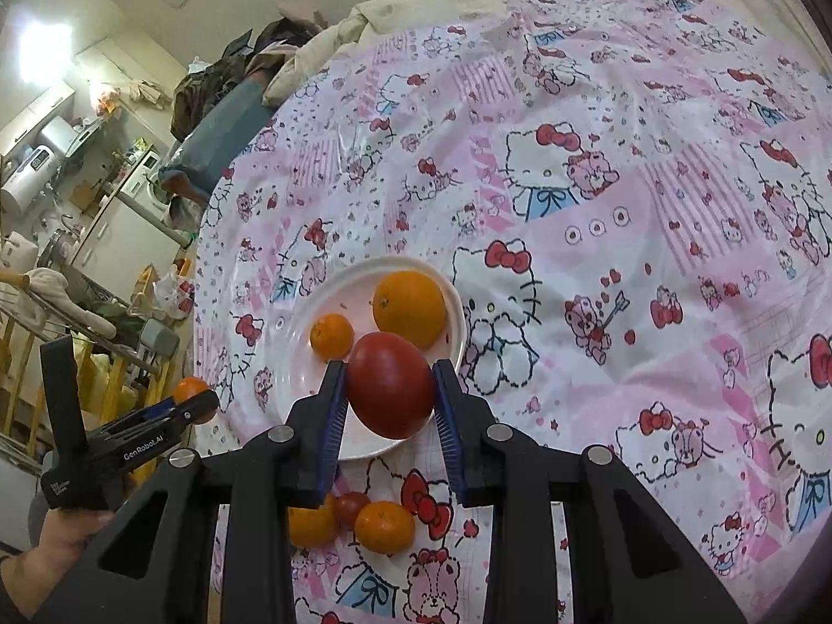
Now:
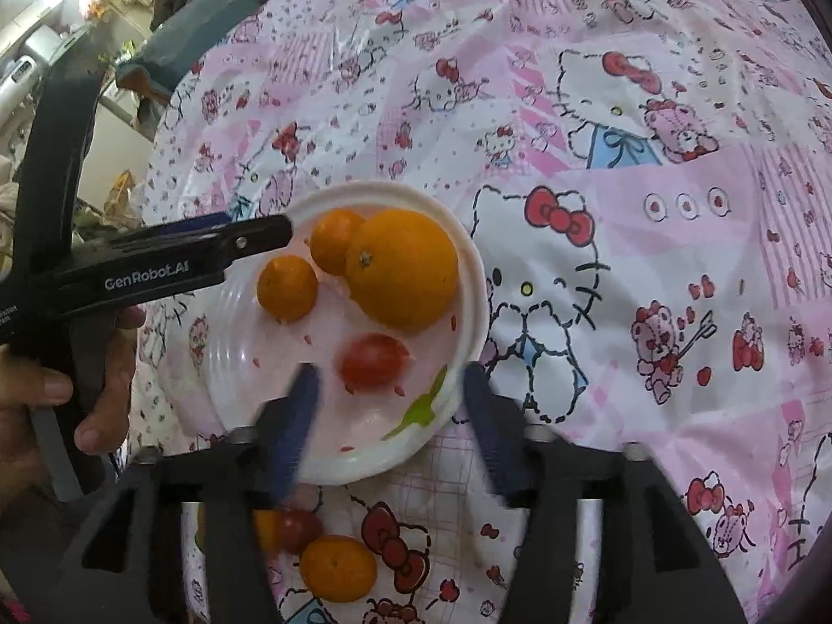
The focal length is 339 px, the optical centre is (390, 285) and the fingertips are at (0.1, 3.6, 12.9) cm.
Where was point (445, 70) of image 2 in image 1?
[425, 167]
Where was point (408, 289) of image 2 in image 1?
[414, 317]
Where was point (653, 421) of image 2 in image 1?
[599, 377]
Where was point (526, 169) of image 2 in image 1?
[485, 231]
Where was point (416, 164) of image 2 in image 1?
[412, 241]
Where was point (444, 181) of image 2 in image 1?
[432, 249]
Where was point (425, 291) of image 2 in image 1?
[426, 315]
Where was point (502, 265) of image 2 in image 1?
[474, 296]
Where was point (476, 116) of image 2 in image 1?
[450, 199]
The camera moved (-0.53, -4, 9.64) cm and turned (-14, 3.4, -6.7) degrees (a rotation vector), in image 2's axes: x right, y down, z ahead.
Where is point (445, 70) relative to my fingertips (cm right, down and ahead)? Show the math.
Same point in image 1: (425, 167)
Lens distortion: too large to triangulate
Estimated depth ≈ 24.2 cm
Right of the camera ≈ 4.7 cm
Down from the camera ≈ -18.3 cm
From the fingertips = (right, down, depth) - fingertips = (4.7, -18.3, 24.2) - (0.1, 3.6, 12.9) = (4.6, -21.9, 11.3) cm
Would closing now pinch that exact spot? no
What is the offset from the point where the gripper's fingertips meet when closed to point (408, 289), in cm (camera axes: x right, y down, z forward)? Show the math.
Same point in image 1: (414, 317)
Lens distortion: small
With the camera's turn undone = (414, 317) rotated by (14, -3.4, 6.7) degrees = (395, 235)
Parallax in y = 235 - 289 = -54 px
Pixels from centre = 235 - 285 = -50 px
Depth = (focal length * move down - pixels from centre * move ahead) / parallax = (339 * (-4) - (-50) * 9.64) / (-54) = (-1356 - (-482)) / (-54) = -874 / (-54) = 16.2 cm
Right of the camera = (x - centre x) * depth / focal length = (408 - 390) * 16.2 / 339 = 0.9 cm
Down from the camera = (y - centre y) * depth / focal length = (289 - 285) * 16.2 / 339 = 0.2 cm
From the fingertips = (right, down, depth) - fingertips = (0.9, 0.2, 16.2) - (0.1, 3.6, 12.9) = (0.8, -3.4, 3.3) cm
Would closing now pinch that exact spot? no
